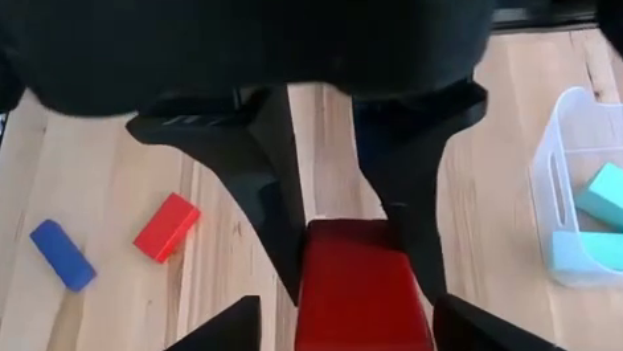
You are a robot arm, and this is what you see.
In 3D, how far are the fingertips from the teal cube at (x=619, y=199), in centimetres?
31.4
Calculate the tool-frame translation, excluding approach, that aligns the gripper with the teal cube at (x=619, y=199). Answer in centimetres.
right 22.3 and down 3.0
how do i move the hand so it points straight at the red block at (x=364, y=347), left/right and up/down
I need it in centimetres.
right 0.1 and down 0.3
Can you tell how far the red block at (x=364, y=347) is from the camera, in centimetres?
10.0
